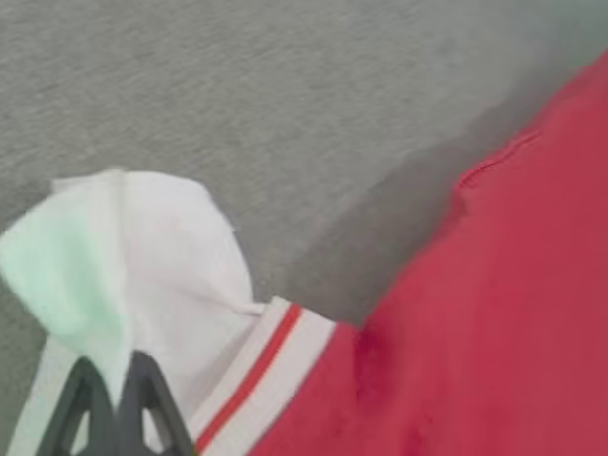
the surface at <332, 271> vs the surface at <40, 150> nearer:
The surface at <40, 150>.
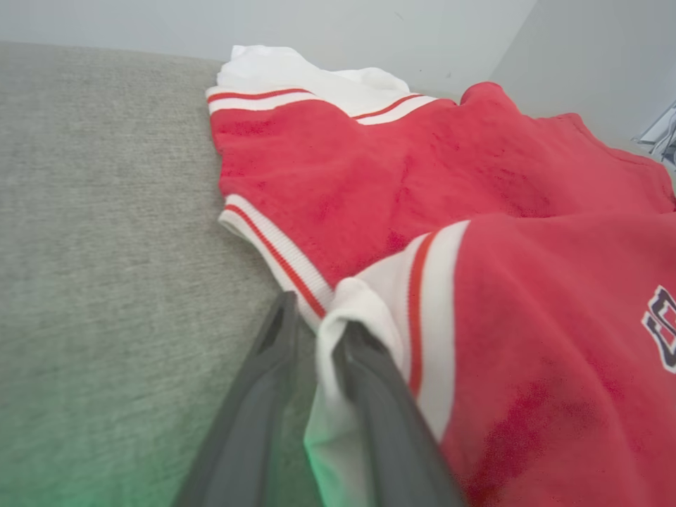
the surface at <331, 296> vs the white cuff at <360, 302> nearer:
The white cuff at <360, 302>.
